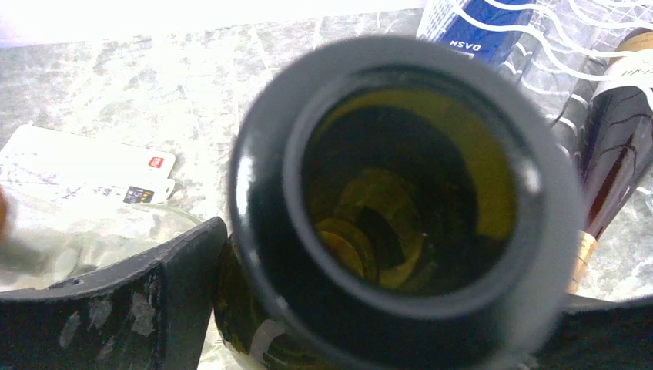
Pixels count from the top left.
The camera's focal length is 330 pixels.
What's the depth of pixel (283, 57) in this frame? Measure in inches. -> 16.3
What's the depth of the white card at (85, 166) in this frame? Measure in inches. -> 13.3
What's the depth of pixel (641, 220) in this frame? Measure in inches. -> 13.5
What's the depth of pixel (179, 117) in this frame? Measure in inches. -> 14.6
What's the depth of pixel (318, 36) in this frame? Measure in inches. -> 17.0
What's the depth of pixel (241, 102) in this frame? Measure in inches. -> 15.1
